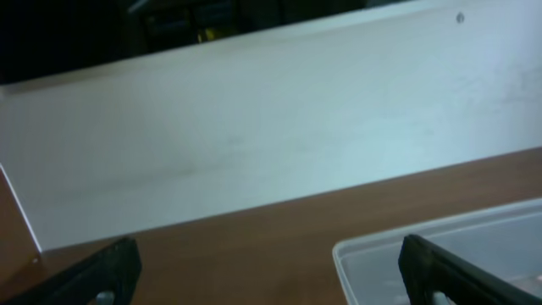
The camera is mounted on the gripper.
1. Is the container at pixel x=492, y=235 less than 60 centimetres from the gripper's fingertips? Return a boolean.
True
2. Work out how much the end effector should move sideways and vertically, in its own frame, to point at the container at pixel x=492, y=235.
Right by 26.0 centimetres, down by 15.6 centimetres
